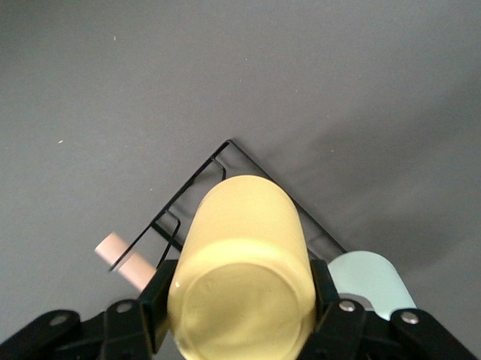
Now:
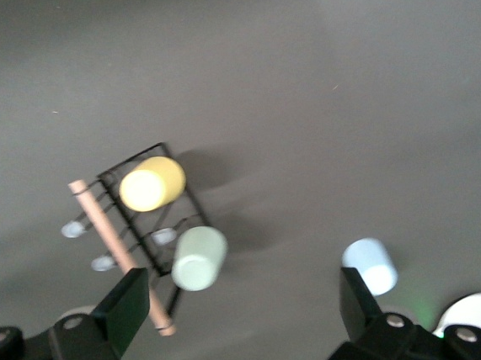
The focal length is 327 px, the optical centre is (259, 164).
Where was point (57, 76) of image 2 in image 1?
[48, 89]
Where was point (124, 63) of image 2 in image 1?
[136, 32]
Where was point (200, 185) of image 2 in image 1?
[307, 188]
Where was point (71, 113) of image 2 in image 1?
[83, 139]
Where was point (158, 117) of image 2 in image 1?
[213, 99]
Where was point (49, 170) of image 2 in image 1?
[79, 236]
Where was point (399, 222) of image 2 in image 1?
out of view
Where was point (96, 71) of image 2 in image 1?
[100, 61]
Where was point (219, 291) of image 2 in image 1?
hidden
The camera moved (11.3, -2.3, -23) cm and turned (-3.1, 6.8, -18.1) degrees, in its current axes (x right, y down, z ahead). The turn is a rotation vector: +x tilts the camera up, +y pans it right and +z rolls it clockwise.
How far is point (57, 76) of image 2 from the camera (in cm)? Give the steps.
Same point in image 1: (48, 89)
Lens distortion: small
With the camera's turn undone = (48, 89) rotated by (3.1, -6.8, 18.1) degrees = (25, -12)
Shift in y = -12 - 76 = -88 px
Pixels from centre = -12 - 164 = -176 px
Depth = (focal length × move down - pixels from centre × move ahead) / shift = (327 × (-2.3) - (-176) × (-23)) / (-88) = (-752.1 - 4048) / (-88) = -4800.1 / (-88) = 54.5 cm
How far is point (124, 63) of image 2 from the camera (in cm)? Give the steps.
Same point in image 1: (136, 32)
Lens distortion: small
With the camera's turn undone = (136, 32) rotated by (3.1, -6.8, 18.1) degrees = (141, -36)
Shift in y = -36 - 63 = -99 px
Pixels from centre = -36 - 164 = -200 px
Depth = (focal length × move down - pixels from centre × move ahead) / shift = (327 × (-2.3) - (-200) × (-23)) / (-99) = (-752.1 - 4600) / (-99) = -5352.1 / (-99) = 54.1 cm
